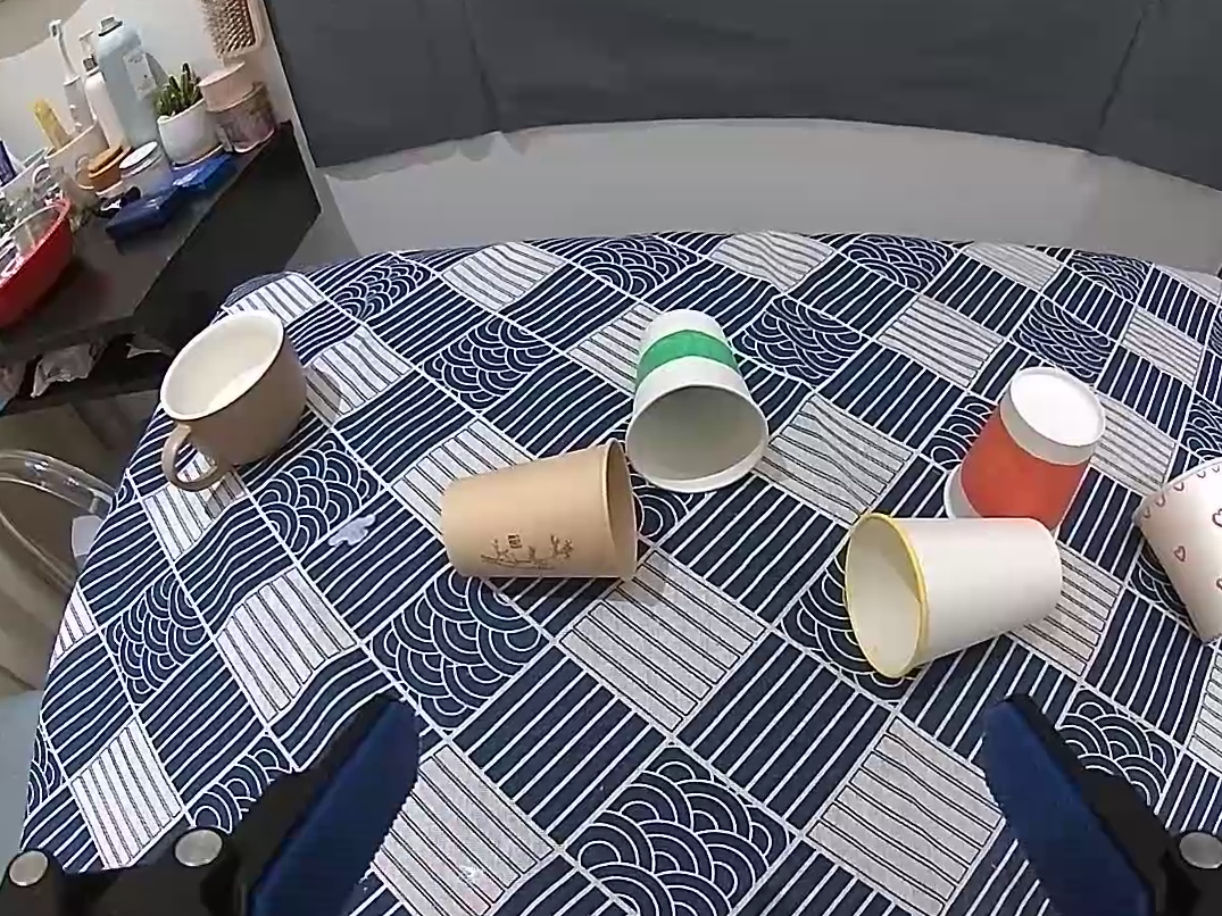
farther target (the tan mug @ (216, 409), the white cup @ (929, 589))	the tan mug
length of the brown paper cup @ (550, 517)	0.10 m
the brown paper cup @ (550, 517) breadth	0.05 m
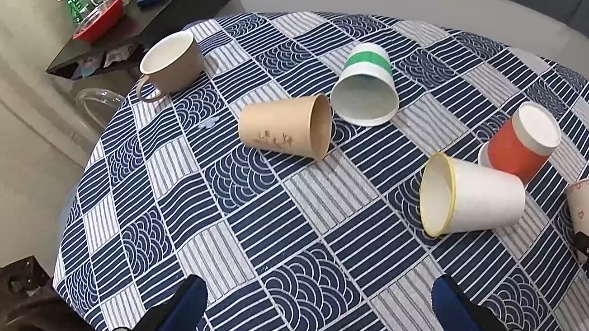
farther target (the brown paper cup @ (292, 126), the white cup @ (463, 196))	the brown paper cup
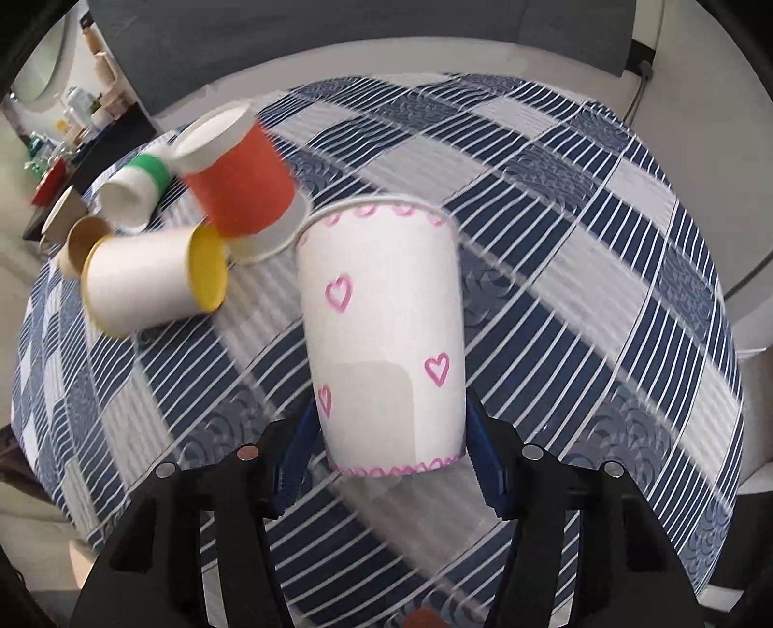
farther target (the orange cup @ (223, 155), the white heart-print cup @ (377, 260))	the orange cup
